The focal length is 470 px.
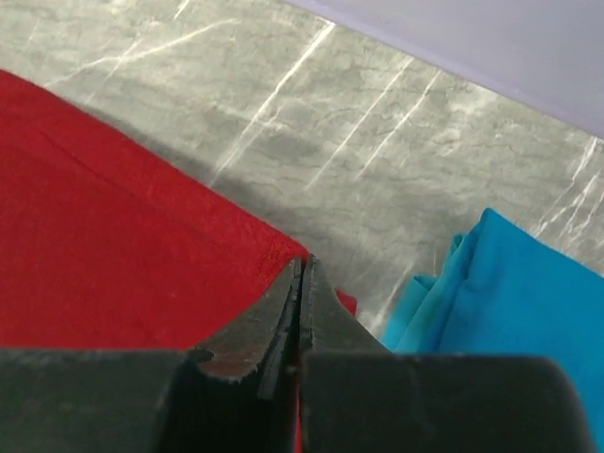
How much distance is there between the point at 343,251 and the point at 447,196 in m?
0.064

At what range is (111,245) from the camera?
0.219m

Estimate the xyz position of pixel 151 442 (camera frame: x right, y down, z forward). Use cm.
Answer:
(-1.0, 1.4, 3.1)

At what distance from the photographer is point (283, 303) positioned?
10.6 centimetres

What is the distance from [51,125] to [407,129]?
0.579 feet

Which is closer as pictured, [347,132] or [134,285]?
[134,285]

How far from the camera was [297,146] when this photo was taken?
9.59 inches

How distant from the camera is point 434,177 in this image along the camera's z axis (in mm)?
248

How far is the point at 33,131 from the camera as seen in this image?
0.223 meters

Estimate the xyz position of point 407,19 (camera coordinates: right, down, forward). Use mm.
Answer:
(55, -109, 240)

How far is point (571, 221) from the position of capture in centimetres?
25.4

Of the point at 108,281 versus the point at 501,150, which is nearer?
the point at 108,281

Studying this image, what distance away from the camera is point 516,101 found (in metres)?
0.250

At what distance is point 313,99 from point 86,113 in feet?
0.365

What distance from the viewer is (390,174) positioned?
0.247m

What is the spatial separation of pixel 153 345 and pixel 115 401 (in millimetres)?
198

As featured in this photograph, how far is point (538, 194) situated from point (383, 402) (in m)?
0.255

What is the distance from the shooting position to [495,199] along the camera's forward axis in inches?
9.87

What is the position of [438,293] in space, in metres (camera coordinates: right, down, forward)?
(0.066, 0.032, 0.224)

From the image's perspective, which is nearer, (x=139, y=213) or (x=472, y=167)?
(x=139, y=213)

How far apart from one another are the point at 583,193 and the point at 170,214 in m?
0.222
